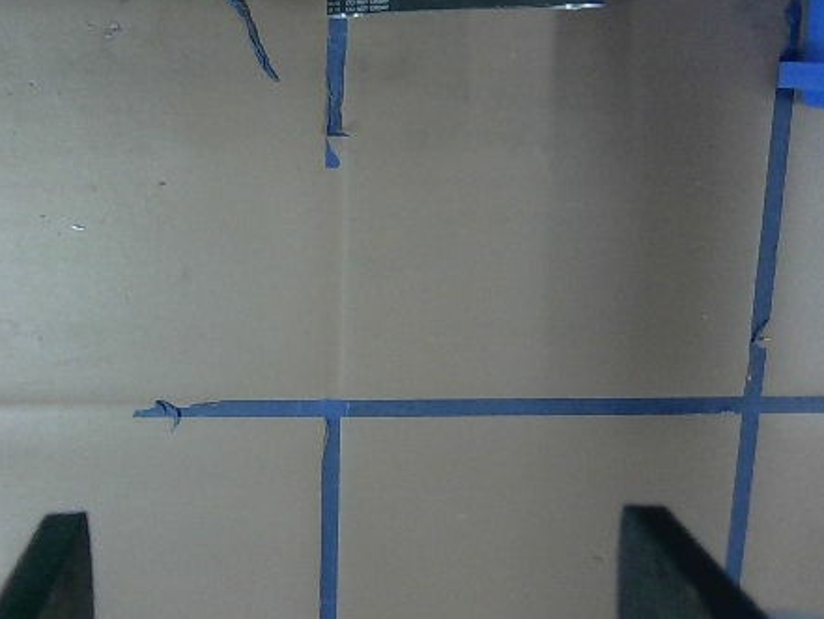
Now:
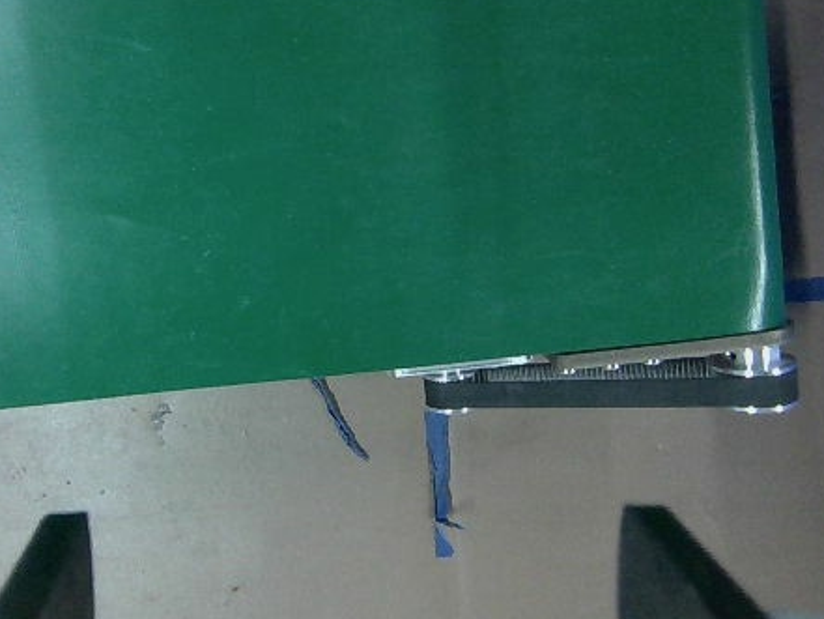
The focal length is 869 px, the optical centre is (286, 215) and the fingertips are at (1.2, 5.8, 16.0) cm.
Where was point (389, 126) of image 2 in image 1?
out of view
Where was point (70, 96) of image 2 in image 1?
out of view
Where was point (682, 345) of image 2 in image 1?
out of view
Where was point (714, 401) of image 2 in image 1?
out of view
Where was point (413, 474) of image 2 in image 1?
[313, 96]
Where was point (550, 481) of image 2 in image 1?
[421, 109]
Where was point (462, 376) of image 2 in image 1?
out of view
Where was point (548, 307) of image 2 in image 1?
out of view
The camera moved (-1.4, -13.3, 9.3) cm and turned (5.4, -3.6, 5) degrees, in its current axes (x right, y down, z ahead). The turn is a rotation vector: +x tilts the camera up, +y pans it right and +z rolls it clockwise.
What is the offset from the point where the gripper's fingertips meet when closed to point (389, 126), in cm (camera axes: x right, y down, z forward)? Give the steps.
Same point in image 1: out of view, so can't triangulate
Depth ≈ 28.8 cm
Right of the camera = (x - centre x) × depth / focal length = (389 - 286) × 28.8 / 869 = 3.4 cm
Down from the camera = (y - centre y) × depth / focal length = (126 - 215) × 28.8 / 869 = -2.9 cm
Offset = (right, down, depth) - fingertips = (3.4, -2.9, 28.8) - (1.2, 5.8, 16.0) = (2.2, -8.7, 12.8) cm
Between the fingers? no
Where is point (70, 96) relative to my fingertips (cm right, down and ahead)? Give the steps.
Same point in image 1: out of view, so can't triangulate
Depth ≈ 29.3 cm
Right of the camera = (x - centre x) × depth / focal length = (70 - 286) × 29.3 / 869 = -7.3 cm
Down from the camera = (y - centre y) × depth / focal length = (96 - 215) × 29.3 / 869 = -4.0 cm
Offset = (right, down, depth) - fingertips = (-7.3, -4.0, 29.3) - (1.2, 5.8, 16.0) = (-8.5, -9.8, 13.3) cm
Between the fingers? no
